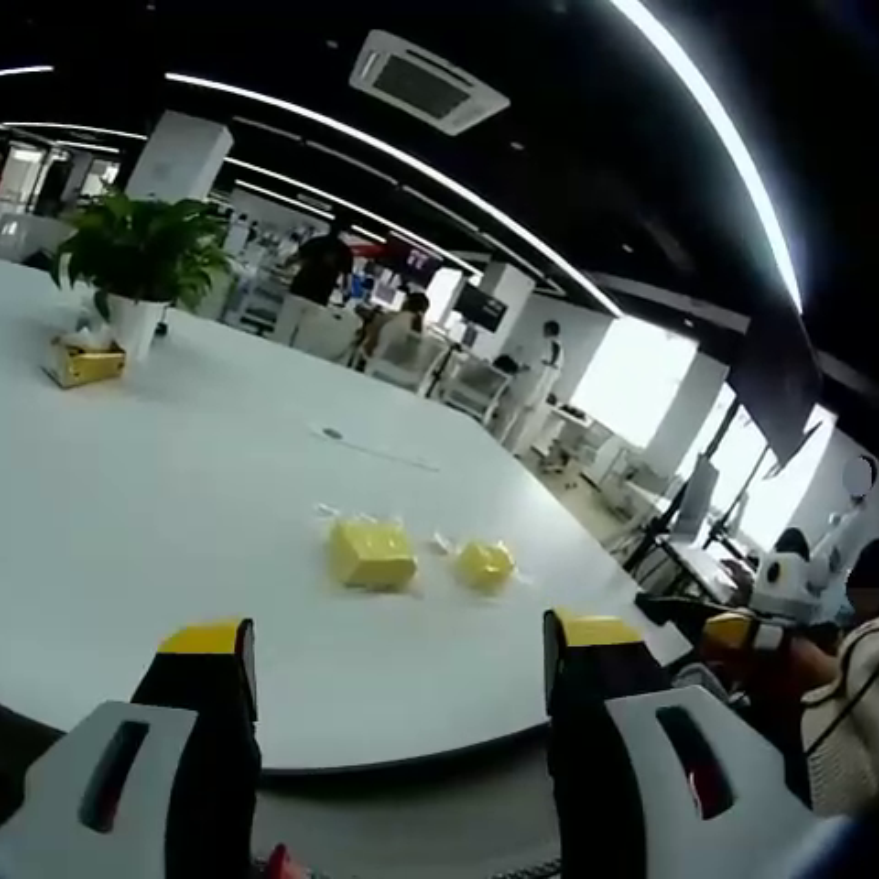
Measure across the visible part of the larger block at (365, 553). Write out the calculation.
Actual size ≈ 10.2 cm
Edges: (326, 550), (414, 558)
Size in pixels = √((414 − 326)² + (558 − 550)²) = 88 px
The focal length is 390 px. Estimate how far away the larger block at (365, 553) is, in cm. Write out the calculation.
Depth = focal length × actual size ÷ size in pixels = 390 × 10.2 ÷ 88 = 45.2 cm
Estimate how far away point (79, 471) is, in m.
0.327
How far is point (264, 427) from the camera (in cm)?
64.9
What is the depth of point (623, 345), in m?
5.211
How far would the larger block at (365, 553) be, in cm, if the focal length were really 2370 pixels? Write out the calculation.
Depth = focal length × actual size ÷ size in pixels = 2370 × 10.2 ÷ 88 = 274.7 cm
